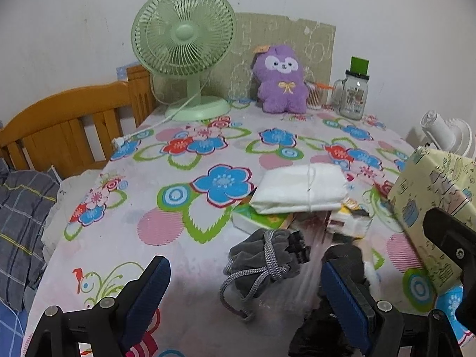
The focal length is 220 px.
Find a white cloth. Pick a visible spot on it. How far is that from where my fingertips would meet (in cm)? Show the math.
Where the fingertips would meet: at (243, 256), depth ≈ 13.1 cm
White cloth: at (313, 186), depth ≈ 19.7 cm
Ahead = object depth - fingertip depth = 19.7 - 13.1 = 6.6 cm
Right of the fingertips ≈ 6.5 cm
Down from the fingertips ≈ -4.7 cm
Distance = sqrt(ahead^2 + right^2 + down^2) = sqrt(6.6^2 + 6.5^2 + (-4.7)^2) = 10.4 cm
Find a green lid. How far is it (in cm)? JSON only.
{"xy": [358, 66], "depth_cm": 45.3}
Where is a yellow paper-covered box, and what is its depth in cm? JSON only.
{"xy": [422, 190], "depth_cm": 19.0}
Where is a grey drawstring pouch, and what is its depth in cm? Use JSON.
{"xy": [268, 256], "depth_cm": 15.8}
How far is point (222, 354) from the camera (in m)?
0.14
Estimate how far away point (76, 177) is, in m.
0.50
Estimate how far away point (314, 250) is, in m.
0.21
